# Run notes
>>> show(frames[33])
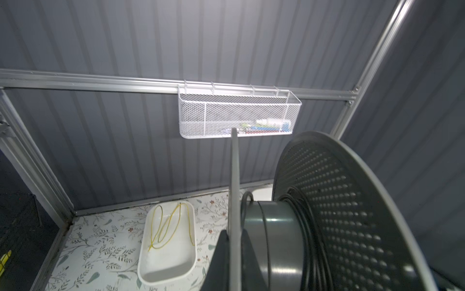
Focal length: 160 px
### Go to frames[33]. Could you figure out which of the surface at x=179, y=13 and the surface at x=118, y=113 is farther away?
The surface at x=118, y=113

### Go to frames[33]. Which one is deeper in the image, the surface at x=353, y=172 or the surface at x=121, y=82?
The surface at x=121, y=82

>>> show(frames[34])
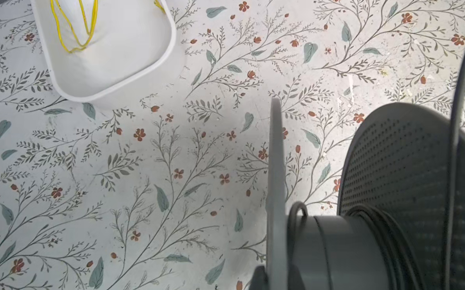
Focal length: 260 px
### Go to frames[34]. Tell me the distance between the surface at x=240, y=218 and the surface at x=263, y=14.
28.1 cm

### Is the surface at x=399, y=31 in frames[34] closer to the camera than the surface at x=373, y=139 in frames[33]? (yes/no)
Yes

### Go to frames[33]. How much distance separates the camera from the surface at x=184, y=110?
42.9 cm

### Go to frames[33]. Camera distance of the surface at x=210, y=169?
74.8 cm

